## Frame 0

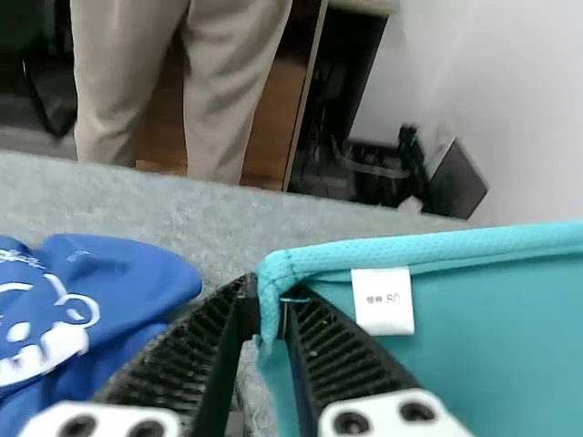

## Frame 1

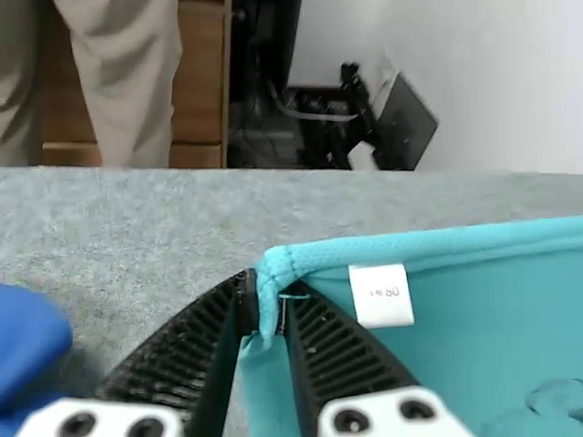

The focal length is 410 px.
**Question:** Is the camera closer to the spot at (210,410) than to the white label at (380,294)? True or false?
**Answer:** True.

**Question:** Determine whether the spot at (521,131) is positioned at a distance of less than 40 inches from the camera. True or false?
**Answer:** True.

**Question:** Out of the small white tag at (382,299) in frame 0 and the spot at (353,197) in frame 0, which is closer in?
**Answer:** The small white tag at (382,299) in frame 0.

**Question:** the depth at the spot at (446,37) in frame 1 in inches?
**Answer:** Approx. 38.3 inches.

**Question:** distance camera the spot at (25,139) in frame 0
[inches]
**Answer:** Approx. 53.2 inches.

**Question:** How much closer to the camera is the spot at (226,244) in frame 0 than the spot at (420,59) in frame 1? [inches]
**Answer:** 26.1 inches.

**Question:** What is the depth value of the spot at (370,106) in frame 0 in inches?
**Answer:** Approx. 59.0 inches.

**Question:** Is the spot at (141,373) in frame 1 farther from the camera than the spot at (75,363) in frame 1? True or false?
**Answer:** False.

